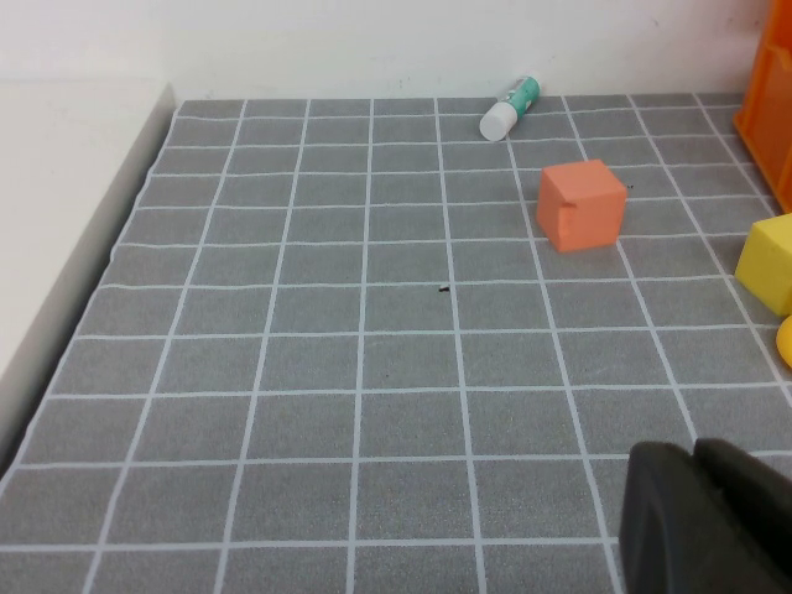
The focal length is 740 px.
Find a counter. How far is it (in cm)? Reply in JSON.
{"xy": [311, 373], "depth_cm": 36.4}
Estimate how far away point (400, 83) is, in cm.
57.9
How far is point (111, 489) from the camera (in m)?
0.315
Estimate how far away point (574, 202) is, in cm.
41.5
